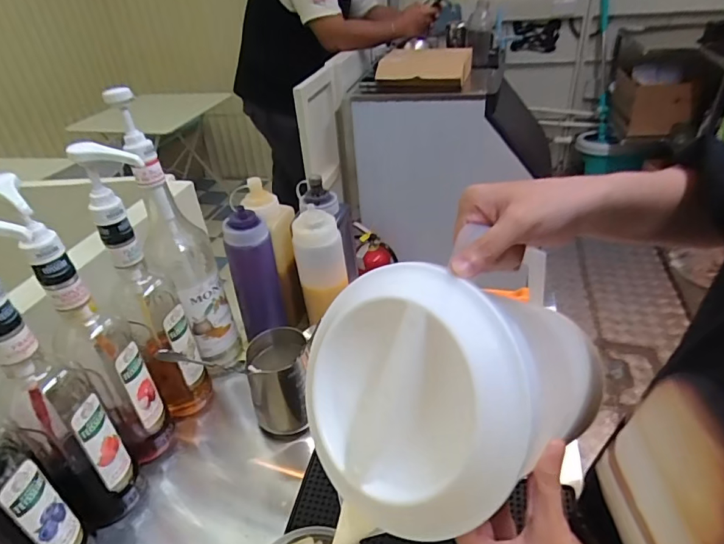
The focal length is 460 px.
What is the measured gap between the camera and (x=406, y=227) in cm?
171.9

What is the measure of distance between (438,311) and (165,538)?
1.917 feet

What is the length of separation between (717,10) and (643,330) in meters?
1.23

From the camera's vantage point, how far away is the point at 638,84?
6.383ft

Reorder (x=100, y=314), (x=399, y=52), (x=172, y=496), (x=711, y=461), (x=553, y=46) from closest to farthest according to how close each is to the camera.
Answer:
(x=711, y=461)
(x=100, y=314)
(x=172, y=496)
(x=399, y=52)
(x=553, y=46)

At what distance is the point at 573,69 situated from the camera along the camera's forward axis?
232.8cm

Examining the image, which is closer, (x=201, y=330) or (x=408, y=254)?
(x=201, y=330)

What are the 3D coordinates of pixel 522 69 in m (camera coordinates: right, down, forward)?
(0.785, -0.992, 2.275)

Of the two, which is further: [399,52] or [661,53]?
[661,53]

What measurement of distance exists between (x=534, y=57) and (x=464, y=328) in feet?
7.92

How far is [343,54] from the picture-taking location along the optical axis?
4.917 feet

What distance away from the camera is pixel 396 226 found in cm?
171.2

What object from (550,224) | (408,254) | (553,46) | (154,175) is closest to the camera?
(550,224)

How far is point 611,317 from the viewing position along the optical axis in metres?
1.85

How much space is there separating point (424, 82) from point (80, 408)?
122.3cm

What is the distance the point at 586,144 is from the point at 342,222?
6.839 feet

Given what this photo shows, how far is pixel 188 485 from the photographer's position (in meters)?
0.70

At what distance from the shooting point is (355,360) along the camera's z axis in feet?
0.98

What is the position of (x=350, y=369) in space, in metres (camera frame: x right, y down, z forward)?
(-0.007, 0.063, 0.300)

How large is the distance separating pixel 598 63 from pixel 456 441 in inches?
104.02

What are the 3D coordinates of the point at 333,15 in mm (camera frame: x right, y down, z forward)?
(-95, -867, 1574)

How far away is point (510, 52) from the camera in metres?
2.23

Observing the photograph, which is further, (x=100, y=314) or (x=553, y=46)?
(x=553, y=46)
